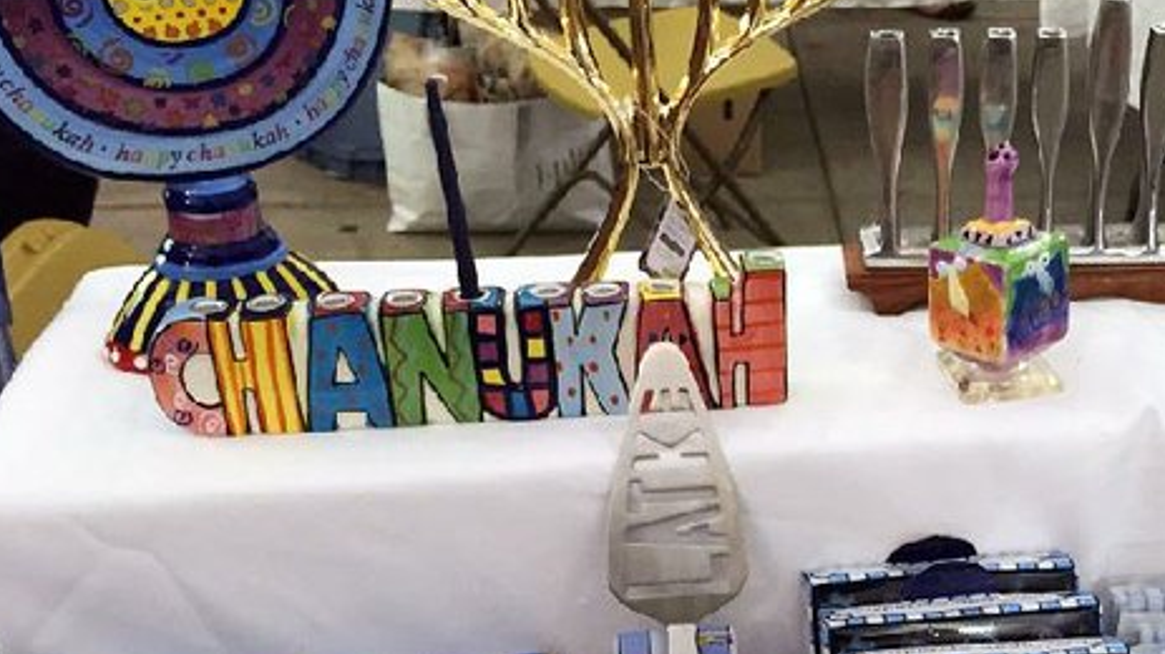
- Need depth of the metal spatula server from the camera.
A. 1.9 m
B. 4.9 m
C. 1.2 m
D. 3.1 m
- C
- Find the distance between the spot at pixel (383, 358) and the camera.
A. 0.6 m
B. 0.1 m
C. 1.2 m
D. 0.3 m
- C
- I want to know how far the colorful glass dreidel at (997, 298) is from the camera.
A. 0.6 m
B. 1.2 m
- B
- How far is the spot at pixel (1015, 579) from me, looking through this camera?
A. 0.4 m
B. 0.2 m
C. 1.2 m
D. 0.7 m
- C
- distance from camera to the spot at pixel (720, 376)?
A. 1.2 m
B. 0.7 m
C. 2.2 m
- A
- Check: the spot at pixel (494, 572) nearer than 0.8 m to camera?
A. Yes
B. No
- B
- In three-dimensional space, how far apart are the metal spatula server at (678, 574) and the colorful glass dreidel at (997, 298)?
A. 0.3 m
B. 0.2 m
- B
